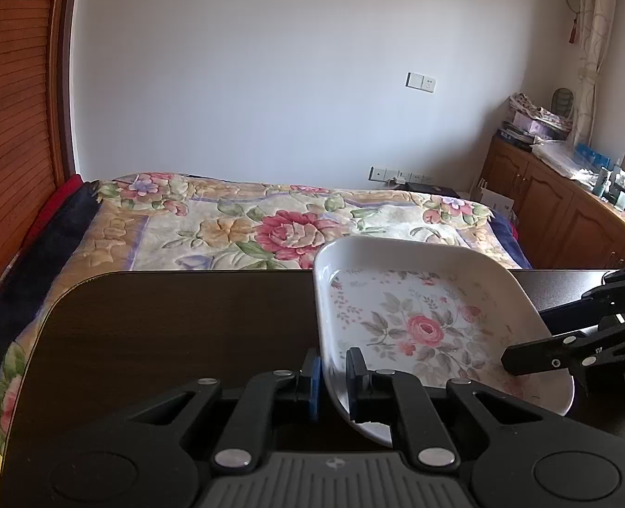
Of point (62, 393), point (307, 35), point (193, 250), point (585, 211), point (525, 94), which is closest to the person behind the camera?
point (62, 393)

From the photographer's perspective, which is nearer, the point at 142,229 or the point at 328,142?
the point at 142,229

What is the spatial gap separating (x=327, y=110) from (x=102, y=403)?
1804 mm

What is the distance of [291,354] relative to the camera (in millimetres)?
173

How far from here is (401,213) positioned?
1105 mm

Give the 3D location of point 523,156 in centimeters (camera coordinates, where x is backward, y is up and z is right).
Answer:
(-159.5, 56.1, 115.9)

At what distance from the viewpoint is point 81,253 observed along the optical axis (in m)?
0.636

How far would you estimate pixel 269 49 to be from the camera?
1.499m

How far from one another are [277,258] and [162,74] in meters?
1.358

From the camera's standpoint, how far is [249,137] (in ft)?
5.769

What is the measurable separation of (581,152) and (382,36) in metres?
1.255

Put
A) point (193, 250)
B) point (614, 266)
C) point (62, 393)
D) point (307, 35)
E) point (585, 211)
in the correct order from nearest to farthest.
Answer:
1. point (62, 393)
2. point (193, 250)
3. point (614, 266)
4. point (585, 211)
5. point (307, 35)

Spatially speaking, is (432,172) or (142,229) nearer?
(142,229)

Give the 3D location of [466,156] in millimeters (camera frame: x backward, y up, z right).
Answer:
(-1922, 622, 943)

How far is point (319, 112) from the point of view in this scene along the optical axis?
1719 millimetres

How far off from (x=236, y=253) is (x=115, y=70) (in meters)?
1.448

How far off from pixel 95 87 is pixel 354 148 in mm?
1517

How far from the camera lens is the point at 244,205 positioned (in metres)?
1.015

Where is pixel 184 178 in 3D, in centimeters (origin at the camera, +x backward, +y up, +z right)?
(-109.5, 25.8, -43.7)

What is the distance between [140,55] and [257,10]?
637mm

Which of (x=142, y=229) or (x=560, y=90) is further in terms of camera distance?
(x=560, y=90)

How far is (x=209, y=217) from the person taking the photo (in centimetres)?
92.8

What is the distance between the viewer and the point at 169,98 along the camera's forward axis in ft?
5.139
